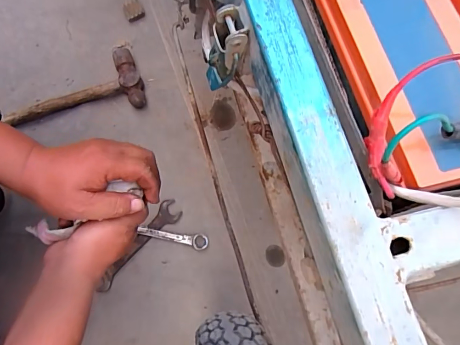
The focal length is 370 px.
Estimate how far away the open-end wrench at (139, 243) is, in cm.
65.6
